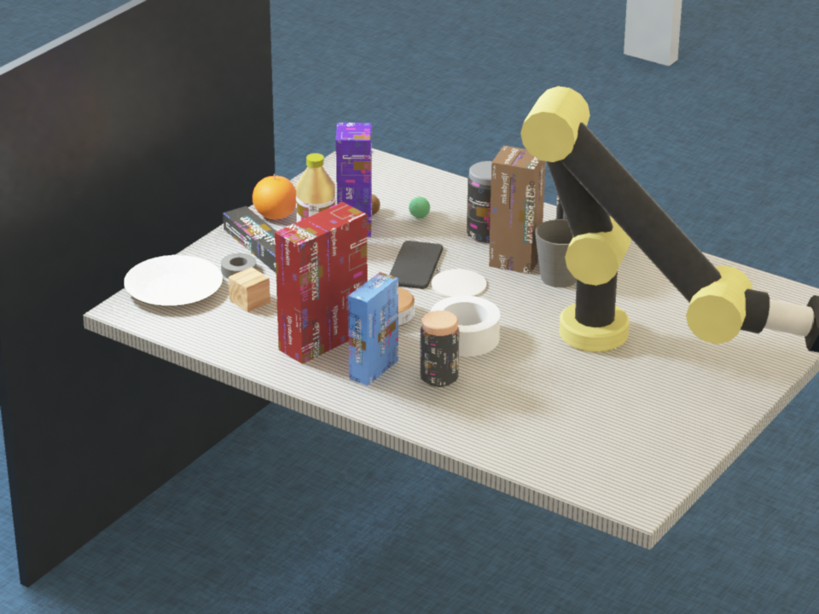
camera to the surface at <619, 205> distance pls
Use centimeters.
344

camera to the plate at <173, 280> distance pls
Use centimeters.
381

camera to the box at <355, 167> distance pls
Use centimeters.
387

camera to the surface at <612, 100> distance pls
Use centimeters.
597

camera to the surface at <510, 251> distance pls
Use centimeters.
383

